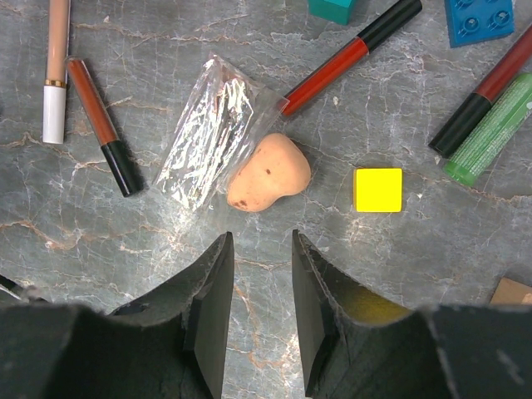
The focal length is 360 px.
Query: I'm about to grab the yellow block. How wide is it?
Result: approximately 1.1 inches
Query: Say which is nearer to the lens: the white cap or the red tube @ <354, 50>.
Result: the red tube
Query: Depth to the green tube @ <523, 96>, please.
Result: approximately 7.7 inches
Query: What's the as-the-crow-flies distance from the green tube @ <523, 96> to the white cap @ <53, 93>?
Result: approximately 11.6 inches
